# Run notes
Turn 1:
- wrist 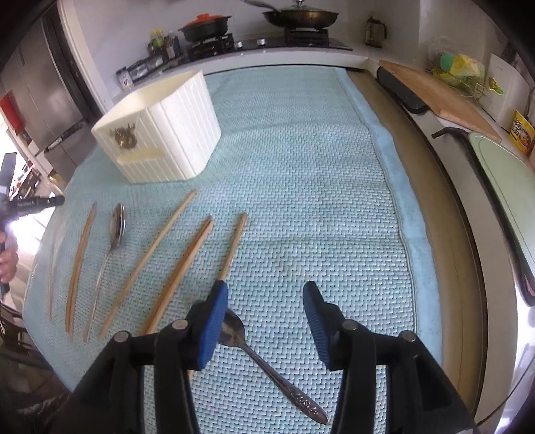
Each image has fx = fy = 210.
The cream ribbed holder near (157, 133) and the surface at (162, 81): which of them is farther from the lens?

surface at (162, 81)

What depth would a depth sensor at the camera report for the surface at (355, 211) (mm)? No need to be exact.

214

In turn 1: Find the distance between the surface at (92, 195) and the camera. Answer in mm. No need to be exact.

311

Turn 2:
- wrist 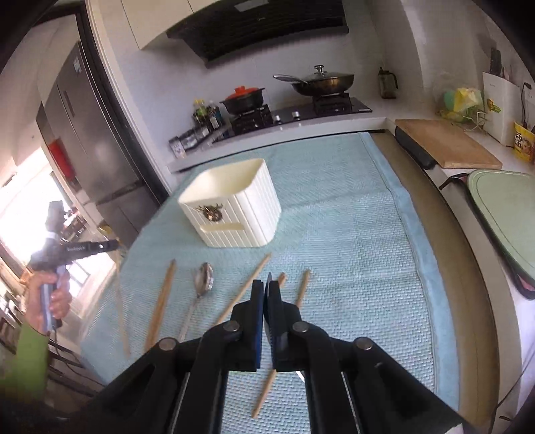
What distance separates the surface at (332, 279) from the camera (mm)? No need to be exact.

297

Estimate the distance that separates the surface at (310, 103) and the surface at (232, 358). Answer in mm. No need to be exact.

1325

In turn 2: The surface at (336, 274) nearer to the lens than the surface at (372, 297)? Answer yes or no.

No

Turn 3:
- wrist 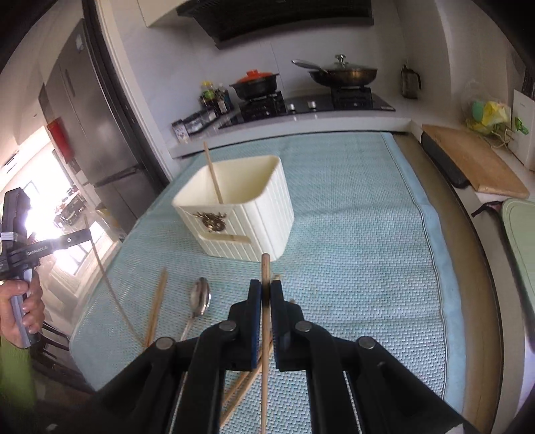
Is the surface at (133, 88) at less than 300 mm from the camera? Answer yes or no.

No

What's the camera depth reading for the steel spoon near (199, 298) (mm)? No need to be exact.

300

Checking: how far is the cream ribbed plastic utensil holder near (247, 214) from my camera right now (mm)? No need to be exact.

259

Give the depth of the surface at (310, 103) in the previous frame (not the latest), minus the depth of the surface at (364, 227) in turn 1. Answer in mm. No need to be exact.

853

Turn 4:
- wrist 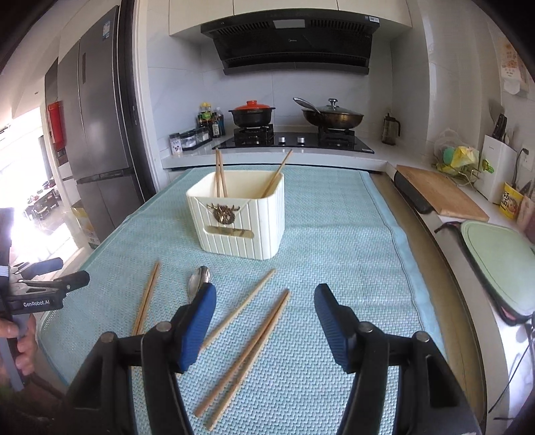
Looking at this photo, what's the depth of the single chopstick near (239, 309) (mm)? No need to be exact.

285

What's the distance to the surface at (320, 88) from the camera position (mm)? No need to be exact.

1033

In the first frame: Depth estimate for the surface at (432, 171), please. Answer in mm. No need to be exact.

234

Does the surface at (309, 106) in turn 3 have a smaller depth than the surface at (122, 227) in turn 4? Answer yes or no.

No

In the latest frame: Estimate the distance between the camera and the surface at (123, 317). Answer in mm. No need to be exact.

274

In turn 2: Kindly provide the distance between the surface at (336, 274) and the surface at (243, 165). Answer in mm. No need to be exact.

280

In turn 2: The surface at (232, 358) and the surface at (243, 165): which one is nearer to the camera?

surface at (232, 358)

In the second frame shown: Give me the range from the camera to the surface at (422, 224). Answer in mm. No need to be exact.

300

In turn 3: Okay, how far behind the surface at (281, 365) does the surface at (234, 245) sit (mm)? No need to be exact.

261

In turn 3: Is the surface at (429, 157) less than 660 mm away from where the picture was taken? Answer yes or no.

Yes

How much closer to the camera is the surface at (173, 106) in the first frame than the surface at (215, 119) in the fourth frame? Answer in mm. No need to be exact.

1004

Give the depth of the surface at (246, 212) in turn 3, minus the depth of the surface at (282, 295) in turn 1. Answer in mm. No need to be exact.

77

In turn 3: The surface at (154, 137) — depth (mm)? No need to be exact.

777

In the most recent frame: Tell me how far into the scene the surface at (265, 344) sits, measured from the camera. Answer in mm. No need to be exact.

246

